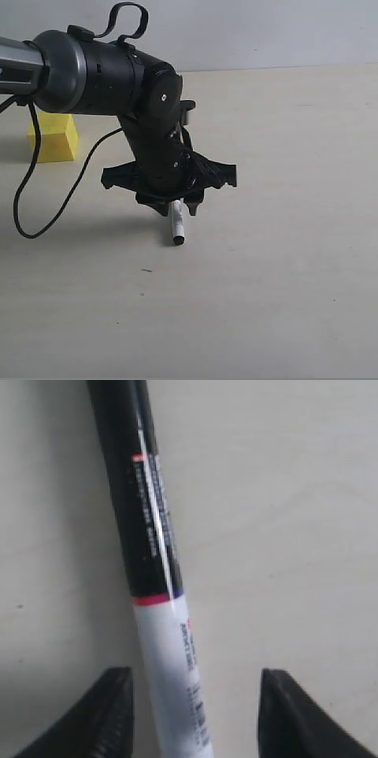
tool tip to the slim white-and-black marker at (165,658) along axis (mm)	12
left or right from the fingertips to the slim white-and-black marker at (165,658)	left
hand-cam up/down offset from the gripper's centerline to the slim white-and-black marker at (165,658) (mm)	6 up
